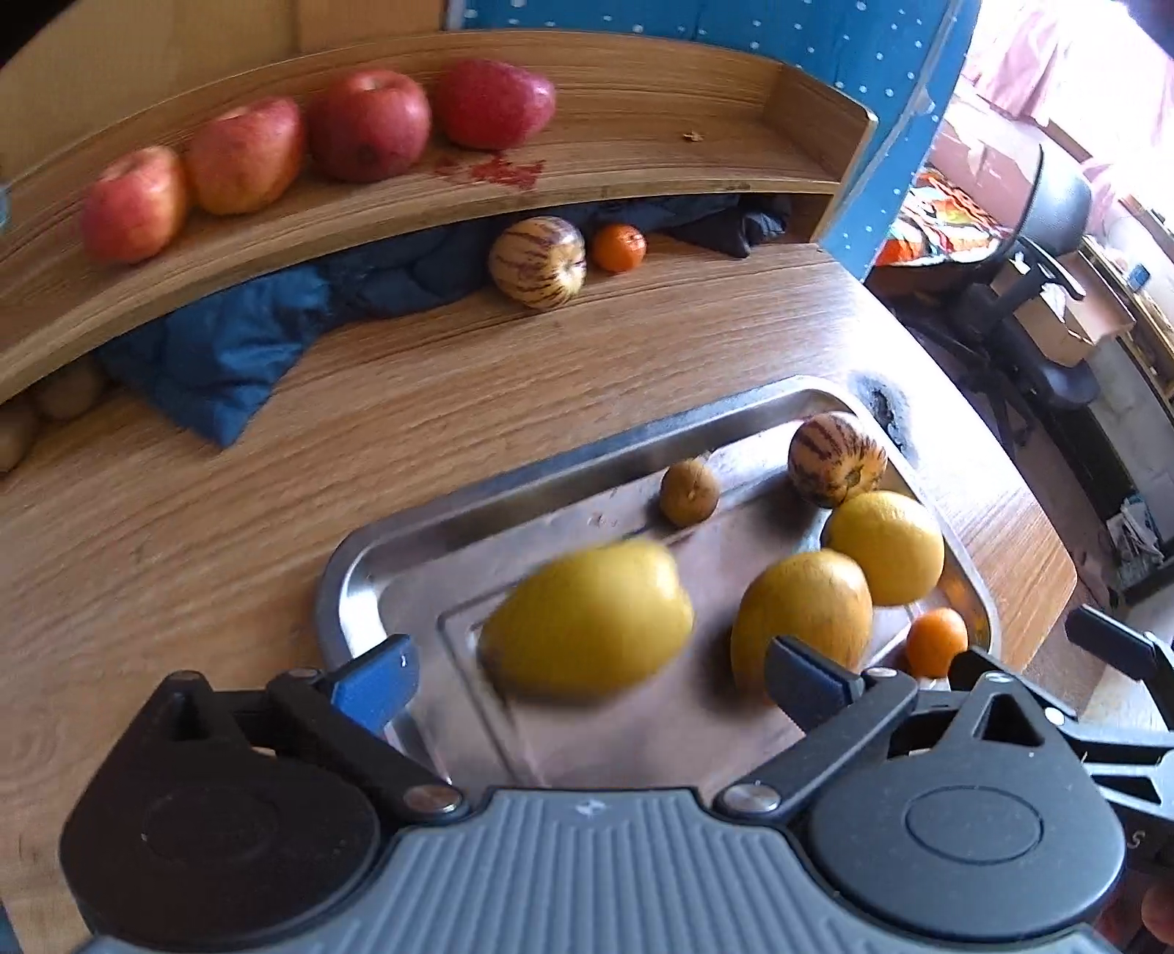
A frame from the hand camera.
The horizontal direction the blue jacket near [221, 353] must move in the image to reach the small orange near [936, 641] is right.
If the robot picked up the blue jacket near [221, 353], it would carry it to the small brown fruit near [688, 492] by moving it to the right in the frame.
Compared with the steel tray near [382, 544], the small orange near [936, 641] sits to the right in the photo.
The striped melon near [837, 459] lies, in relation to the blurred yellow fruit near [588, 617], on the right side of it in the image.
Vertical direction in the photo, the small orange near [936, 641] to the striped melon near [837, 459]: up.
